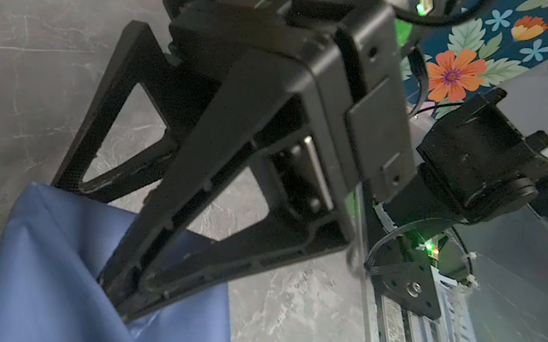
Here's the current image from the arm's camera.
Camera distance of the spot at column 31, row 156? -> Roughly 262 mm
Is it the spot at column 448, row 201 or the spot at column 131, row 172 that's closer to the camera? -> The spot at column 131, row 172
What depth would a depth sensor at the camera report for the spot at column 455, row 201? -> Roughly 433 mm
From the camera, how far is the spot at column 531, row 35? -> Roughly 705 mm
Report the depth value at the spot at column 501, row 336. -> Roughly 503 mm
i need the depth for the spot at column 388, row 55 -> Roughly 116 mm
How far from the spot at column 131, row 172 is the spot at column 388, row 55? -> Roughly 108 mm
